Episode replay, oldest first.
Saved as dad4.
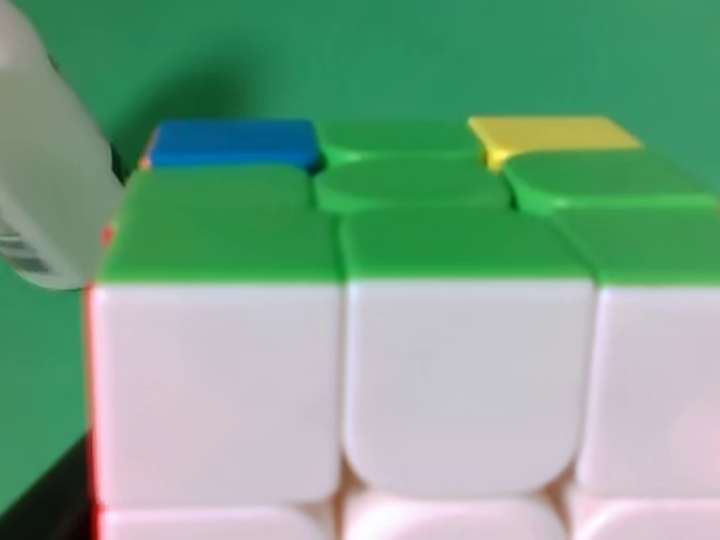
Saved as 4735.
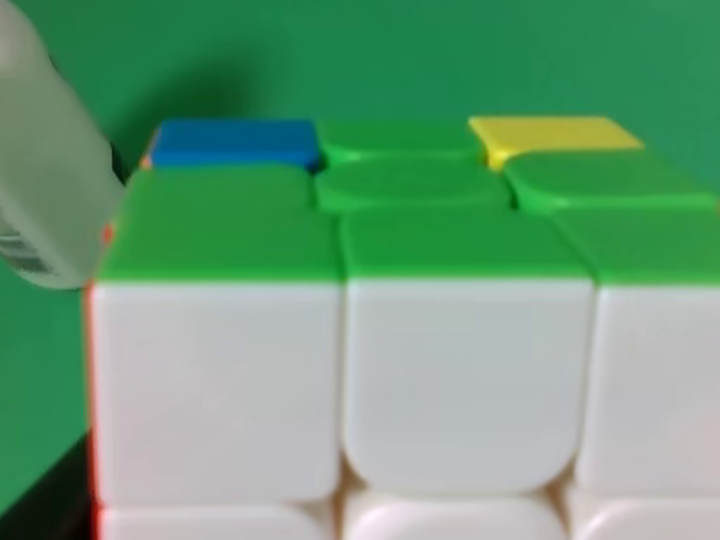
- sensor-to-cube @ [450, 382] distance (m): 0.080
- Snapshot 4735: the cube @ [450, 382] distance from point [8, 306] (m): 0.375
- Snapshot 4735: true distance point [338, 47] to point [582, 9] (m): 0.101
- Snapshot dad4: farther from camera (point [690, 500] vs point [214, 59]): point [214, 59]
